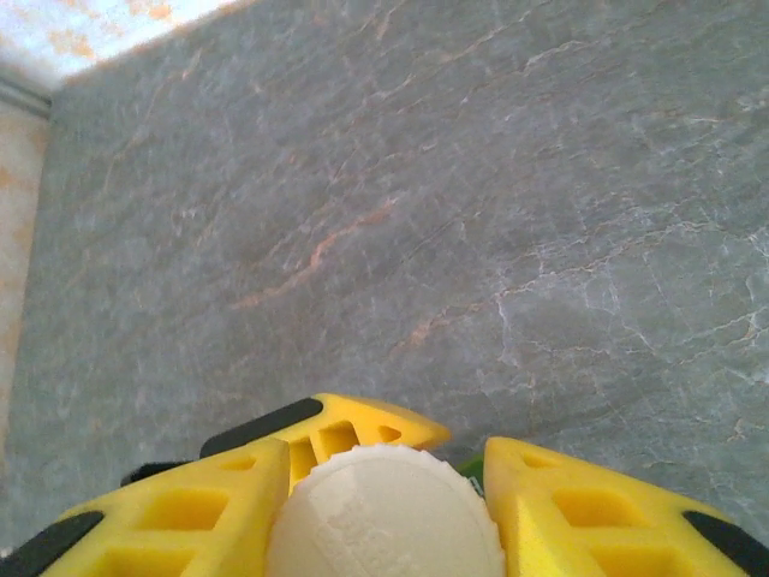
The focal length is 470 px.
From the end effector fingertips to the ribbed white cap it is 19 mm.
